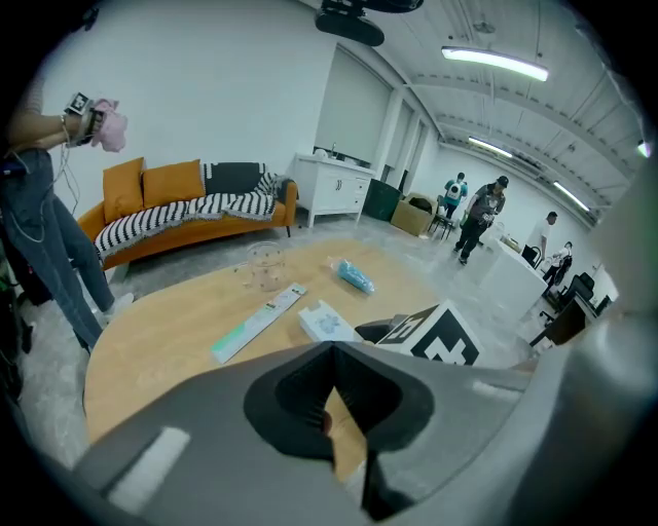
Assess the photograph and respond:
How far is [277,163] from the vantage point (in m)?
1.555

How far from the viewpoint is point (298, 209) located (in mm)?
2139

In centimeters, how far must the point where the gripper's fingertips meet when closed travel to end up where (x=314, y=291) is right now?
28.4

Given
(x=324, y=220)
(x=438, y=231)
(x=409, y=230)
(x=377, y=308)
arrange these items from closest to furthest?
(x=377, y=308) < (x=324, y=220) < (x=409, y=230) < (x=438, y=231)

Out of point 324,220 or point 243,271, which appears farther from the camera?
point 324,220

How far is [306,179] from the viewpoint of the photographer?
1.619m

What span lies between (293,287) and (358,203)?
209.5 cm

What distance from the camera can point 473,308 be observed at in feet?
3.912

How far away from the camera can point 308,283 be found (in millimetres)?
409

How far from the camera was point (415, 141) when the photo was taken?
3192 mm

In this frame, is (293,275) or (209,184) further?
(209,184)

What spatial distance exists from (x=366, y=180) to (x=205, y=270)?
7.057 feet

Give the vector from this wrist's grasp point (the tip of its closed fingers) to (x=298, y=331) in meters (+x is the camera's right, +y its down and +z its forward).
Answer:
(-0.074, 0.077, 0.181)

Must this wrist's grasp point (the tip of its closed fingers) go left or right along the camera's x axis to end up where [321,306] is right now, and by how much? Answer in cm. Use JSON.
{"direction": "left", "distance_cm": 2.9}

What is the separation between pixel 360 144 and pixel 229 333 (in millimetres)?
3123

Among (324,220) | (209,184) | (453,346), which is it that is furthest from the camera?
(324,220)

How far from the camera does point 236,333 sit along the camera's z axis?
254 millimetres

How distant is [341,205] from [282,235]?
36.48 inches

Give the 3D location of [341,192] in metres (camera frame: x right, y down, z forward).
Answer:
(0.125, -0.919, 1.844)

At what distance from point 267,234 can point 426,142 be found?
468.9 centimetres

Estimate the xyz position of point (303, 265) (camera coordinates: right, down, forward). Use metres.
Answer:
(-0.085, 0.000, 0.466)

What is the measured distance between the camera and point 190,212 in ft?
2.599

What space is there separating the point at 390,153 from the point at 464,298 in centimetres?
325.3

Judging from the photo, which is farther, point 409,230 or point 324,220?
point 409,230

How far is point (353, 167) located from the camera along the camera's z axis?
1697 millimetres

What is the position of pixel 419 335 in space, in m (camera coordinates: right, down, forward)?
(0.064, 0.051, 0.099)

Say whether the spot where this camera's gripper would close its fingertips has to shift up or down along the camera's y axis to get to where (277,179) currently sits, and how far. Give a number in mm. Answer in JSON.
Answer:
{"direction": "up", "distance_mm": 823}
